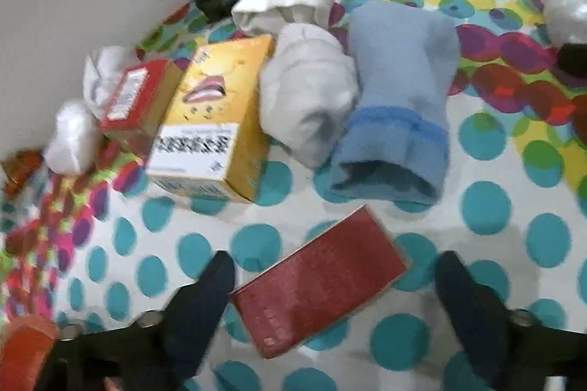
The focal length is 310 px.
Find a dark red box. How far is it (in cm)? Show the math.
Location: (319, 297)
Endpoints: (296, 250), (341, 319)
Apparent span = √((341 − 296)² + (319 − 250)²) = 82 px
Actual span ≈ 2.8 cm
Distance from the camera = focal length × actual span ÷ apparent span = 310 × 2.8 ÷ 82 = 10.6 cm
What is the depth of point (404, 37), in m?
0.116
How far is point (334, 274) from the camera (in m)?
0.100
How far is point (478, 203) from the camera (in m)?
0.128
